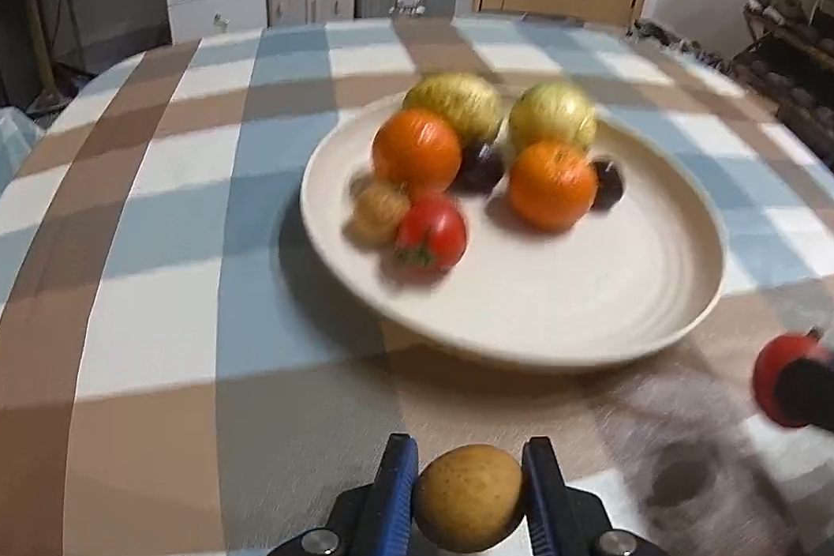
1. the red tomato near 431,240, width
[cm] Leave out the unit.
2.7
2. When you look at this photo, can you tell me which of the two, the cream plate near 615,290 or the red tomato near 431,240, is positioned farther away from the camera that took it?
cream plate
